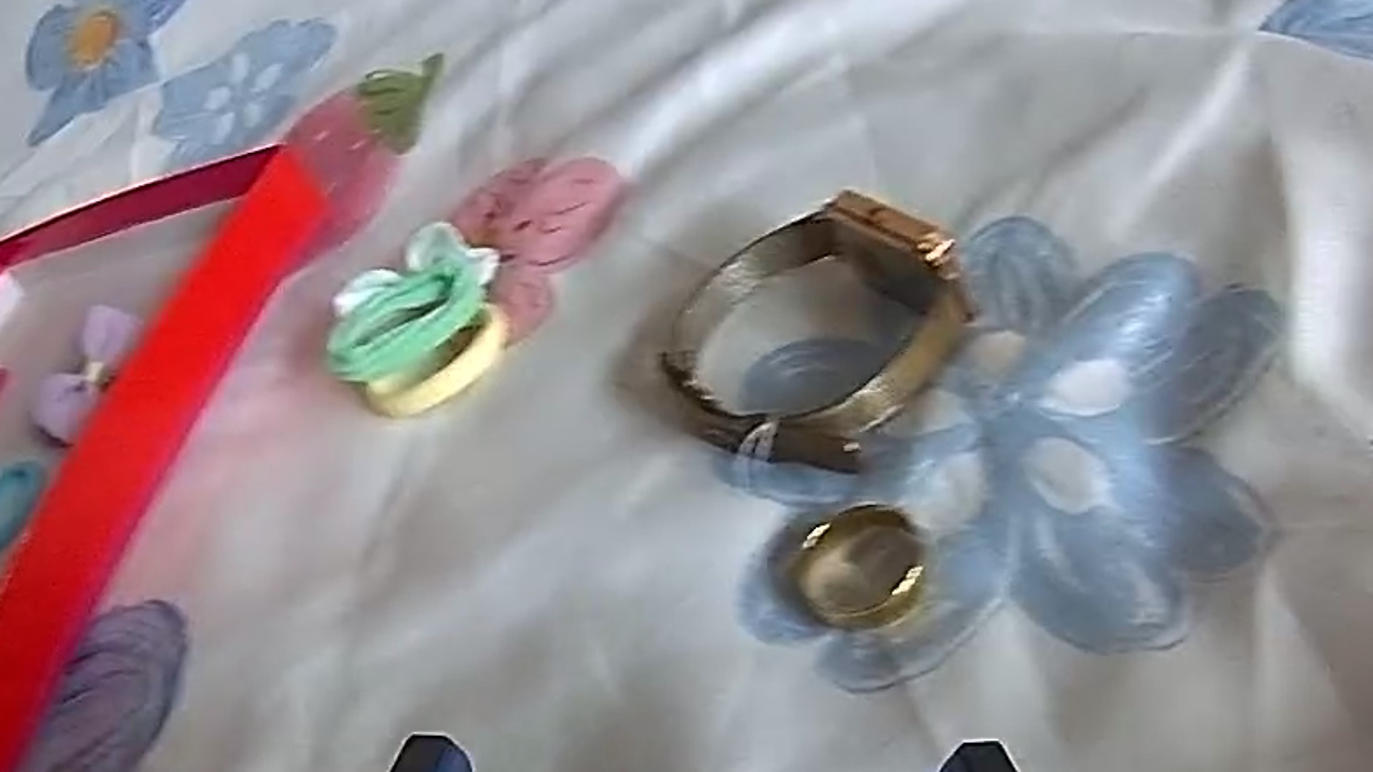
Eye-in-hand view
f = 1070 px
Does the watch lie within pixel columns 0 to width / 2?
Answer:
No.
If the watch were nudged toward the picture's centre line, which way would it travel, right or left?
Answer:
Left.
